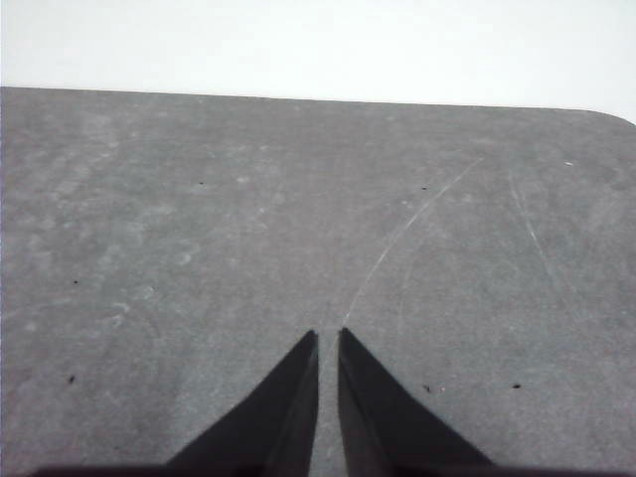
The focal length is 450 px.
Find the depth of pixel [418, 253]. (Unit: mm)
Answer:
The camera is 366 mm from pixel [418, 253].
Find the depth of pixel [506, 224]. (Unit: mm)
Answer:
The camera is 415 mm from pixel [506, 224].
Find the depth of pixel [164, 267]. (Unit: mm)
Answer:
The camera is 331 mm from pixel [164, 267].
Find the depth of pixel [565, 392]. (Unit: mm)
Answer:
The camera is 259 mm from pixel [565, 392].
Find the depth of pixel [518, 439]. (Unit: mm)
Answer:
The camera is 232 mm from pixel [518, 439].
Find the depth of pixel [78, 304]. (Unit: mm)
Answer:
The camera is 294 mm from pixel [78, 304].
